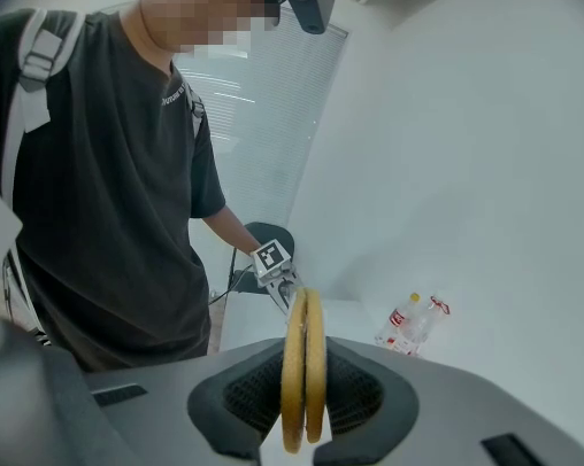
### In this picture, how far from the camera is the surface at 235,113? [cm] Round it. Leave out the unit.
97

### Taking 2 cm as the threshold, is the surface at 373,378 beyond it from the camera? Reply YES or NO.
YES

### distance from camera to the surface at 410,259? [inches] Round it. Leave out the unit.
18

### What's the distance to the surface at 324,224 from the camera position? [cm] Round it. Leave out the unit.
91

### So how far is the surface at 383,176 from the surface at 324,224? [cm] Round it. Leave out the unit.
39

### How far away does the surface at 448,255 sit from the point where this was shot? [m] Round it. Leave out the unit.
0.36

